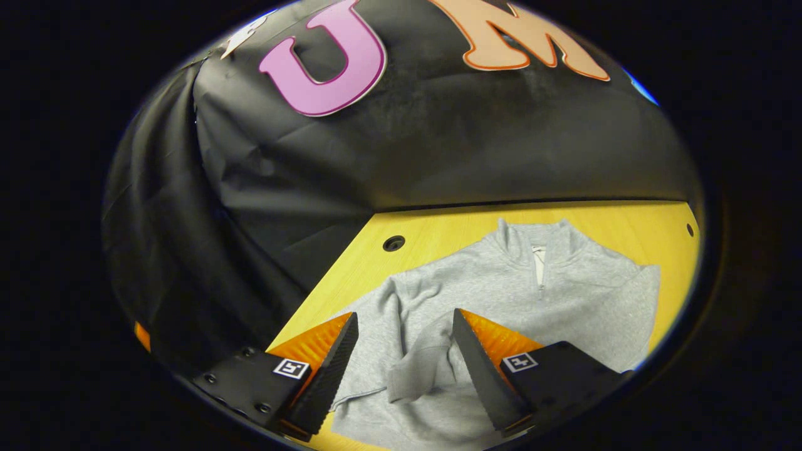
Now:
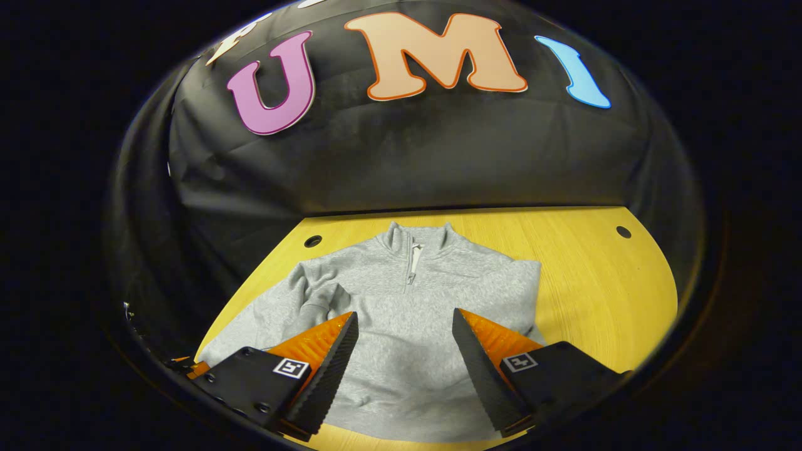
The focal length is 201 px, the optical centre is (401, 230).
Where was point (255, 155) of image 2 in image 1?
[312, 141]
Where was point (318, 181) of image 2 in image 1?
[400, 170]
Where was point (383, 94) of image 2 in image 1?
[483, 62]
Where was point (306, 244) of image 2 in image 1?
[385, 247]
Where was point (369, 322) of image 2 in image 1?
hidden
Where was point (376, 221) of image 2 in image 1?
[471, 217]
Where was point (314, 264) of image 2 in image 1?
[411, 279]
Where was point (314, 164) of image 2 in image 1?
[394, 148]
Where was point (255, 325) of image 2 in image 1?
hidden
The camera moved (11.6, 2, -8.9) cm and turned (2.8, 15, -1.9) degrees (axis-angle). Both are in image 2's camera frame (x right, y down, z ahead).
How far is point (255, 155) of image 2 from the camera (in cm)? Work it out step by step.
Match in image 1: (312, 141)
Lens distortion: too large to triangulate
Depth: about 40.4 cm
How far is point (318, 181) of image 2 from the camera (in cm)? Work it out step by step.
Match in image 1: (400, 170)
Lens distortion: too large to triangulate
Depth: about 49.0 cm
